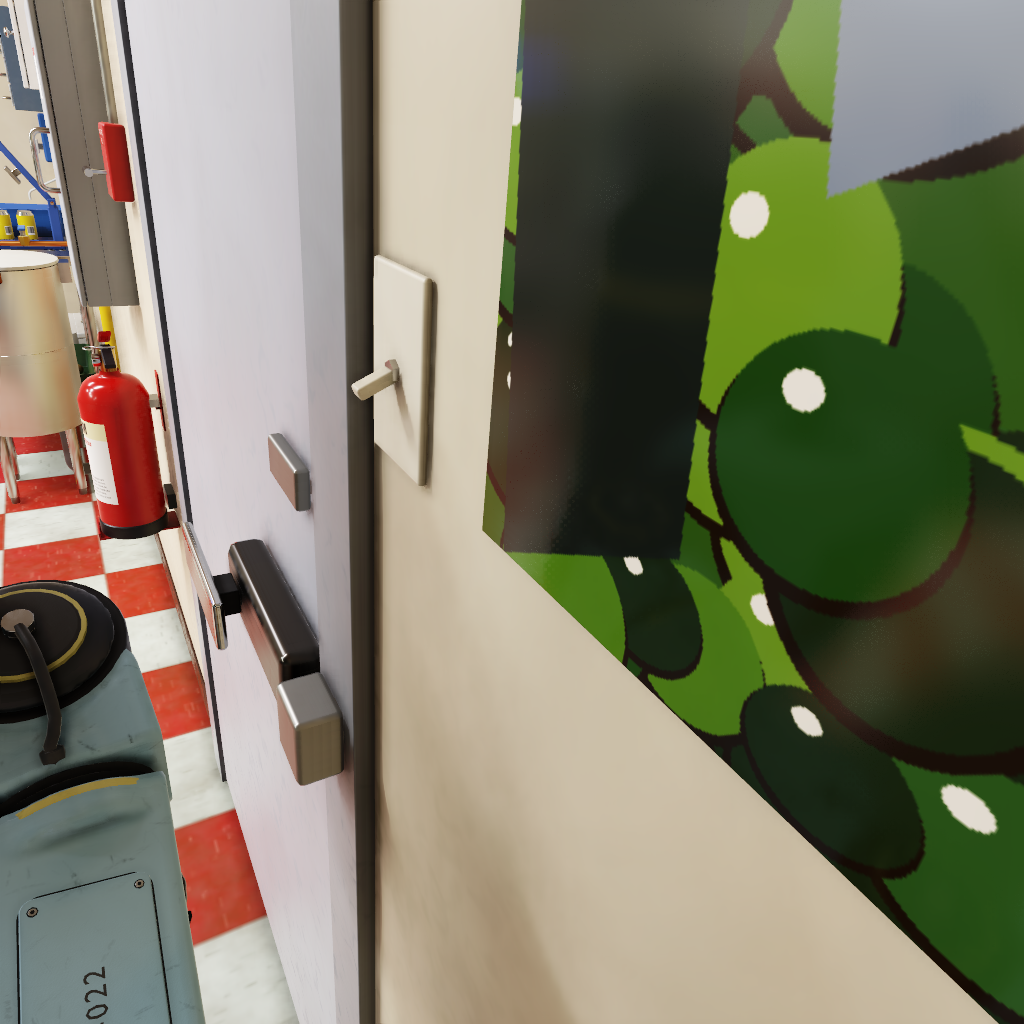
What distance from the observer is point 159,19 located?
0.864 meters

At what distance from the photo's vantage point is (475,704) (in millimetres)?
412

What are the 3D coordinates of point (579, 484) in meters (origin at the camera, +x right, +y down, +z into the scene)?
(0.026, -0.011, 0.282)

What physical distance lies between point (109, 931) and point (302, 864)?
29.55 inches

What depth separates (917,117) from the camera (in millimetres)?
153

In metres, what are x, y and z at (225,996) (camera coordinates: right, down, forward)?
(-0.544, 0.921, 1.389)

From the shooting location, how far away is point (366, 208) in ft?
1.371

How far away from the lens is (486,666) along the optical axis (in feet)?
1.282

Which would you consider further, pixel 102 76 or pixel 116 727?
pixel 102 76

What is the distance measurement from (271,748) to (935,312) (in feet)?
3.565

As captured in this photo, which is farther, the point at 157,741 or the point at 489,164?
the point at 157,741

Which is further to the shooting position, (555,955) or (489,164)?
(555,955)

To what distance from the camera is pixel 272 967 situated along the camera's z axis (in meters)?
1.443

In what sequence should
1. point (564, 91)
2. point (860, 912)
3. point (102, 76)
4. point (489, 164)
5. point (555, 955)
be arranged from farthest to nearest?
point (102, 76), point (555, 955), point (489, 164), point (564, 91), point (860, 912)

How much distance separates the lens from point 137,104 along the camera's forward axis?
3.787 ft

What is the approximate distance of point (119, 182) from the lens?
145.8 cm

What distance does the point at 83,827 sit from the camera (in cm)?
34.6

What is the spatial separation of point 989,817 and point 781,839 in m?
0.072

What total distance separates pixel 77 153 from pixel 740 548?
1.893 m

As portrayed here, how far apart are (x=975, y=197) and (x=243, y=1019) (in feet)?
5.512

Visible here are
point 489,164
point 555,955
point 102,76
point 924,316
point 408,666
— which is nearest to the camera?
point 924,316

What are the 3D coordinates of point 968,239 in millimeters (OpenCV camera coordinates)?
(93, -55, 148)

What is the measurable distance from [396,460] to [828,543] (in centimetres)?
29.4
